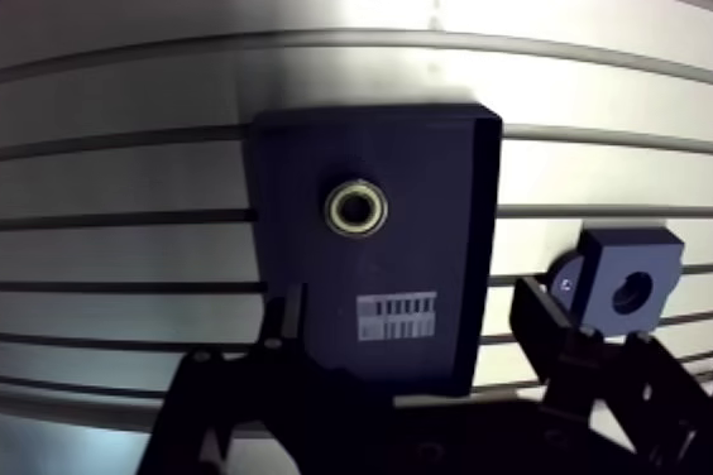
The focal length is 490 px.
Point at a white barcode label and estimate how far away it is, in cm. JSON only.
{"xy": [397, 316], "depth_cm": 30.6}
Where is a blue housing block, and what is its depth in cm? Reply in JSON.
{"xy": [628, 284], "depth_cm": 29.9}
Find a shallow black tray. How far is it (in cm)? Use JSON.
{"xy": [439, 177], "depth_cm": 26.4}
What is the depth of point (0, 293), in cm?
30.5
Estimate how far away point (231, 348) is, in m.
0.327
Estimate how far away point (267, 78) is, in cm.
24.3
